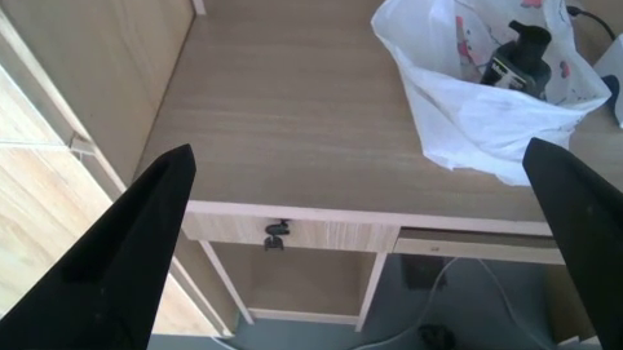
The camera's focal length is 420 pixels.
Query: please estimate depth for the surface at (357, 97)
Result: 55.5 centimetres
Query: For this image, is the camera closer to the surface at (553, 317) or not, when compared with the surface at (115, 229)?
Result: no
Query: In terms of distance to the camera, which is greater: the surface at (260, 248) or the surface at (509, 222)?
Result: the surface at (260, 248)
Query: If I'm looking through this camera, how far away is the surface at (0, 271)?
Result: 69.5 centimetres
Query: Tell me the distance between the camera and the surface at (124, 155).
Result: 46.5 centimetres
